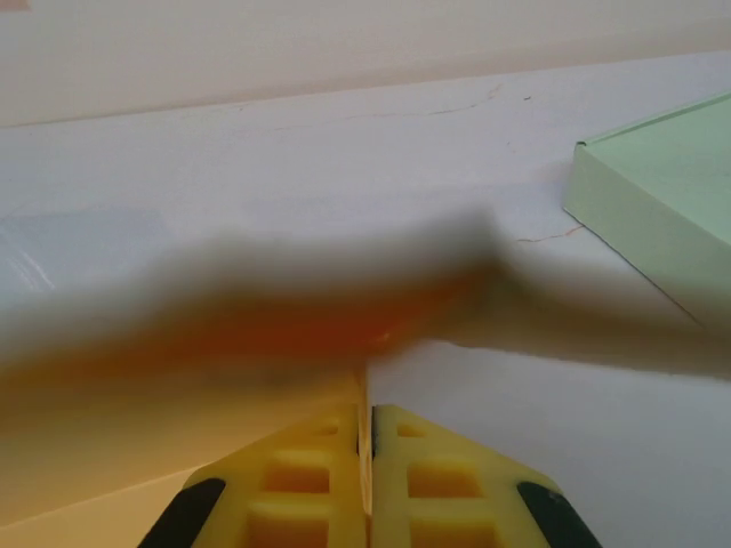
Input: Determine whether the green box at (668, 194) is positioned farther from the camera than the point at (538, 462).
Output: yep
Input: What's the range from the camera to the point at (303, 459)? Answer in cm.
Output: The camera is 7.1 centimetres from the point at (303, 459).
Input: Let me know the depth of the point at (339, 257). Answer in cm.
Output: Close to 26.0 centimetres.
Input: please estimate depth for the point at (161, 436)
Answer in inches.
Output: That's 7.6 inches.
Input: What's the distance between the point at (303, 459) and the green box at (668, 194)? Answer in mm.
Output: I get 195 millimetres.
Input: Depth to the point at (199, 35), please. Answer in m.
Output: 0.427 metres or so.
